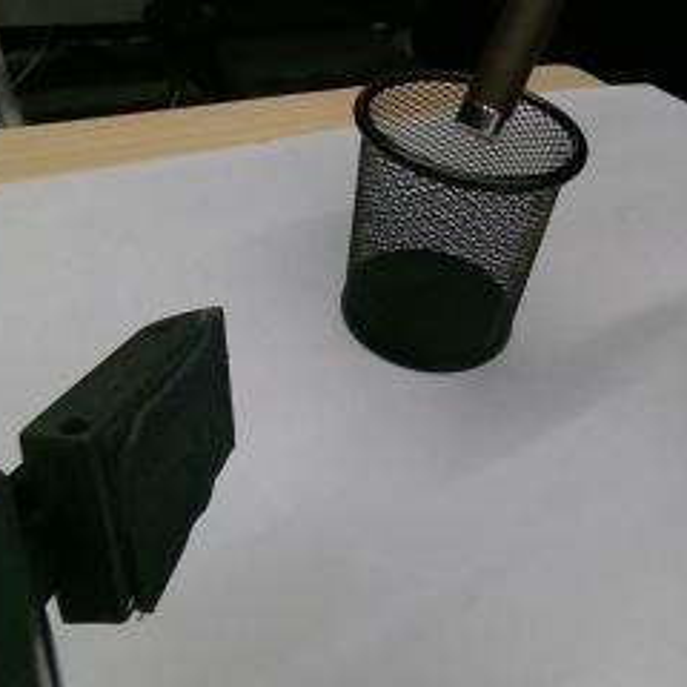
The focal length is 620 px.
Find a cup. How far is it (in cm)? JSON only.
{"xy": [459, 187], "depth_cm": 21.1}
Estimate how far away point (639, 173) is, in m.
0.450
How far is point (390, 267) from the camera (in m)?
0.248
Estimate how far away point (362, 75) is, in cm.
107.3
